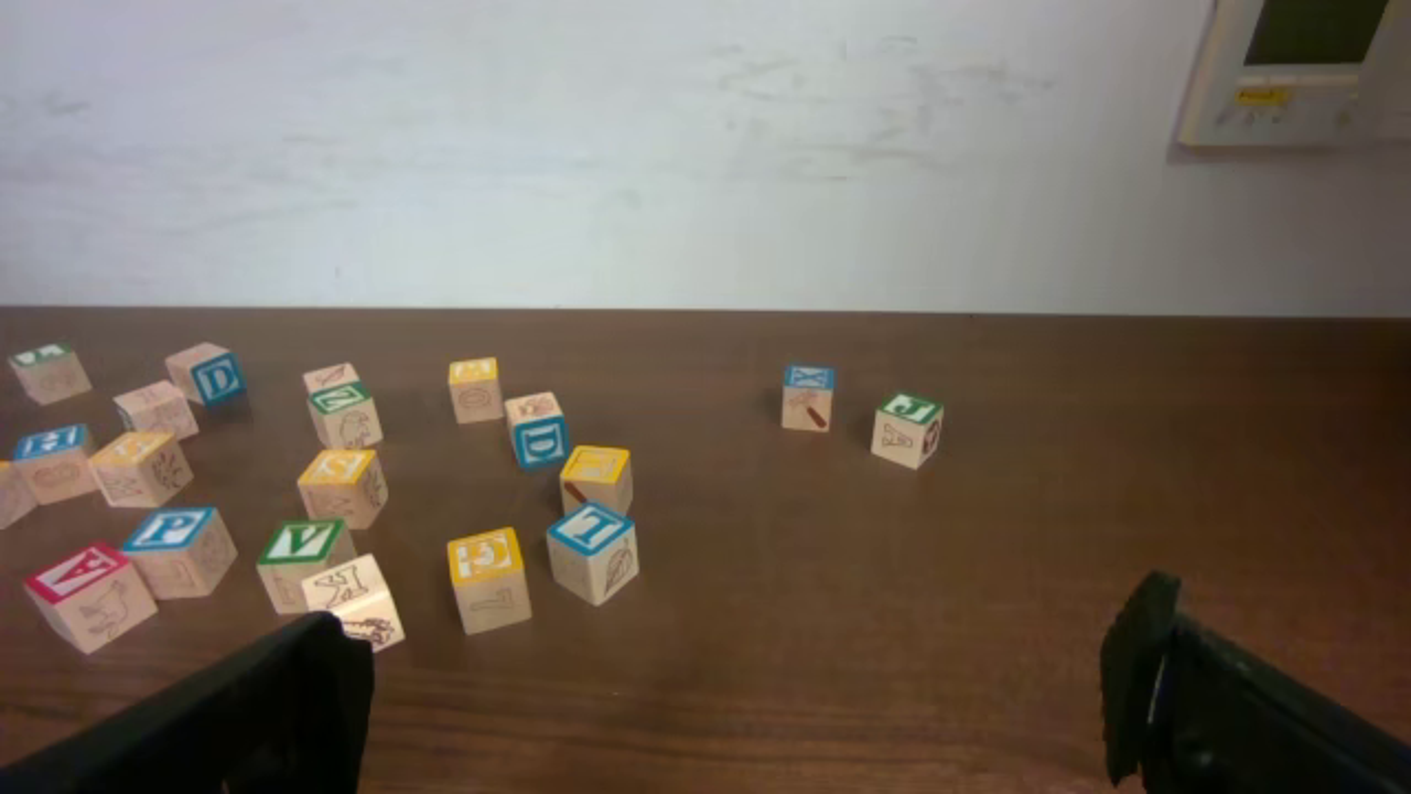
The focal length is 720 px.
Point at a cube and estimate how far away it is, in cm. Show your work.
Position in the image: (488, 563)
Opposite edges: (477, 534), (500, 624)
Size in pixels = sqrt((500 - 477)**2 + (624 - 534)**2) = 93 px
Real size ~ 4.1 cm
Distance = focal length * real size / size in pixels = 720 * 4.1 / 93 = 31.7 cm
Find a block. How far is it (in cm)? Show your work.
Position in the image: (91, 596)
Opposite edges: (67, 558), (116, 639)
Size in pixels = sqrt((116 - 67)**2 + (639 - 558)**2) = 95 px
Real size ~ 4.2 cm
Distance = focal length * real size / size in pixels = 720 * 4.2 / 95 = 31.8 cm
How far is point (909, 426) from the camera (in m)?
0.418
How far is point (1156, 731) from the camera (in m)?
0.082
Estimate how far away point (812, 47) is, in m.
0.531
